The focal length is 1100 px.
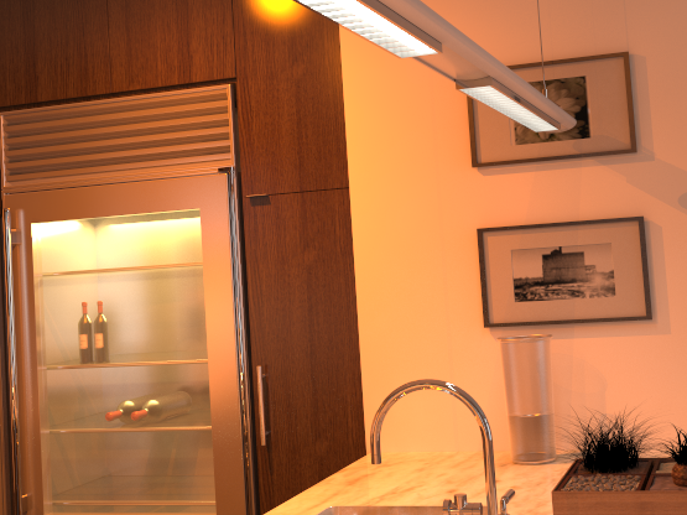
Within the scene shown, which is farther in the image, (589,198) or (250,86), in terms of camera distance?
(250,86)

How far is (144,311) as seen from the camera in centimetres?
378

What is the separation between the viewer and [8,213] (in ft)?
12.7

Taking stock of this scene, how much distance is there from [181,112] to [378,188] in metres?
0.77

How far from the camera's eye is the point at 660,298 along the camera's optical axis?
10.4 feet

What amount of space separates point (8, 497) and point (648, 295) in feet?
7.63

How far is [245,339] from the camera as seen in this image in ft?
12.0

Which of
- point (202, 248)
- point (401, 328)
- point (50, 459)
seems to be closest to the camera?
point (401, 328)

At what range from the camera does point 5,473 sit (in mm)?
3958

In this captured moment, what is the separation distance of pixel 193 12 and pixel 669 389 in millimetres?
1961

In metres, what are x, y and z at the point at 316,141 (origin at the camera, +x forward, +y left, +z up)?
(3.56, 0.09, 0.38)

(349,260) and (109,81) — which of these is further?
(109,81)

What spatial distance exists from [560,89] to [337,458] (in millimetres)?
1354

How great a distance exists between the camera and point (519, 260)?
129 inches

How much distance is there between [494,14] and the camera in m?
3.31

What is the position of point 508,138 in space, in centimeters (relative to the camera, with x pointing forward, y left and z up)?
(329, -50, 36)

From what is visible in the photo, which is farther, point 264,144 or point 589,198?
point 264,144

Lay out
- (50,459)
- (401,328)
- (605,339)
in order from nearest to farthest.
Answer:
(605,339) → (401,328) → (50,459)

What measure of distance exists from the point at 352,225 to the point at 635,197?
882mm

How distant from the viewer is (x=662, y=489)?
238cm

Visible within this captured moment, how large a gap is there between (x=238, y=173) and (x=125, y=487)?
113 centimetres

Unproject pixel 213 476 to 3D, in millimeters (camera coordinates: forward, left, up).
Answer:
(3694, 426, -717)

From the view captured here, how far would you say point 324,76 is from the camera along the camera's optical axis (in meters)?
3.54
